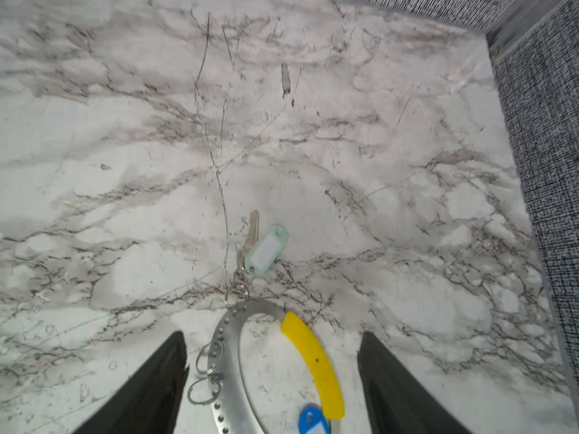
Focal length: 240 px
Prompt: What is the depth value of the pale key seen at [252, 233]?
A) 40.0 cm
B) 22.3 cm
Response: B

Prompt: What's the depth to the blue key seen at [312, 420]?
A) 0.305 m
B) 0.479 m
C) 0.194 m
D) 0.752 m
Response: C

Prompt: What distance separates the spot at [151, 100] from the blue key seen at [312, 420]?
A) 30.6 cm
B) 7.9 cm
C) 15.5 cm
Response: A

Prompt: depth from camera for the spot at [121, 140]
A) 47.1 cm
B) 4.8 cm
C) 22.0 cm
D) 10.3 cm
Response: C

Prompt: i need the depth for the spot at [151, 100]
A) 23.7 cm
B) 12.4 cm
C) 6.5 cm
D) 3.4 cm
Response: A

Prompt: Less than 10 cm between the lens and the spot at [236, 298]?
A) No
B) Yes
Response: A

